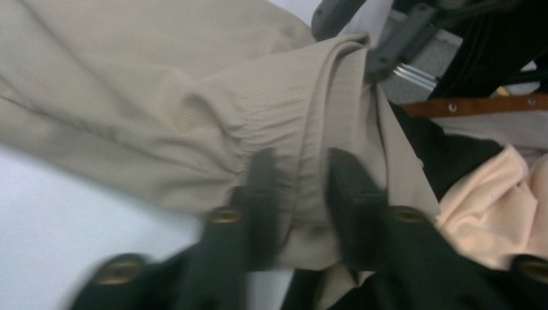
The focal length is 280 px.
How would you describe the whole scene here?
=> A creased, ribbed piece of fabric runs from the upper left towards the middle, over a pale, smooth surface. Dark gripper parts blur across the bottom, and another dark mechanical part reaches in at the top. On the right there are black and peach-coloured fabrics and a brown strip with small metal dots.
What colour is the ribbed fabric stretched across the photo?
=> Beige or khaki tan.
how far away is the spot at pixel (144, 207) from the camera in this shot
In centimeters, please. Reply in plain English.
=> It's roughly 10.3cm from the lens.
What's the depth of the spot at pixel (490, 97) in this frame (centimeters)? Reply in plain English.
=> Roughly 36.2cm from the viewpoint.
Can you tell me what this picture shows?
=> A close-up of a piece of cloth lying partly on a pale surface, with dark blurry gripper parts in front and more fabrics to the right.
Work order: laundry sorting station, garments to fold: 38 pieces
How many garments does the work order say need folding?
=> The work order lists 38 pieces to fold.
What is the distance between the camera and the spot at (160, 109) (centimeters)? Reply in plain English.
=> 11.4cm from the camera.
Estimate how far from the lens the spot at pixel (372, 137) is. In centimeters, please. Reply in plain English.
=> The depth is 12.7cm.
